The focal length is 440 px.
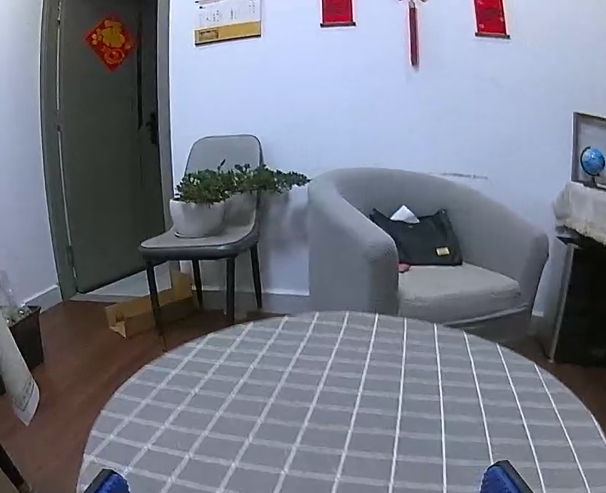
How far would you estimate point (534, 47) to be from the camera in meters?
1.54

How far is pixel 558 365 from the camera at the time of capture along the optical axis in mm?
1504

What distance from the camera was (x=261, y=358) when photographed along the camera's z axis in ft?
1.62

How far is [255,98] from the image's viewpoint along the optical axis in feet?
6.18

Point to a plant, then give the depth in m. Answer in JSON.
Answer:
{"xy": [220, 217], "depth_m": 1.736}

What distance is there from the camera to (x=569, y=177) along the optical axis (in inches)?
63.57

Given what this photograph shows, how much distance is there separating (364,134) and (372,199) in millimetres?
329

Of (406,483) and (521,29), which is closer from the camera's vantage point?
(406,483)

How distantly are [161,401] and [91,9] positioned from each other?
2.83m

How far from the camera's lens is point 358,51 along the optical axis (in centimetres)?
173.7

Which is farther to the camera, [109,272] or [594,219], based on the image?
[109,272]

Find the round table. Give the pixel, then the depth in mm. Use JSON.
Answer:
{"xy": [348, 446], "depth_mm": 332}

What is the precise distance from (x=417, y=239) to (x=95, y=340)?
1443 millimetres

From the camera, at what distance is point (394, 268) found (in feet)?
3.63

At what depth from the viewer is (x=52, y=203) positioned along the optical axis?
2313 millimetres

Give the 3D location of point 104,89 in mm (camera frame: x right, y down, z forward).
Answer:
(-1248, -1071, 2524)

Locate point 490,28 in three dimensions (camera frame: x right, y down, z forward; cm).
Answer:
(76.2, -95.7, 157.5)

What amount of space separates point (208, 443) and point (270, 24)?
187.2 cm

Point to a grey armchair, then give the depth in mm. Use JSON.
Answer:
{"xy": [420, 260], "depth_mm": 1528}

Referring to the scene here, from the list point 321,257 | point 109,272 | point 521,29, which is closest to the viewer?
point 321,257
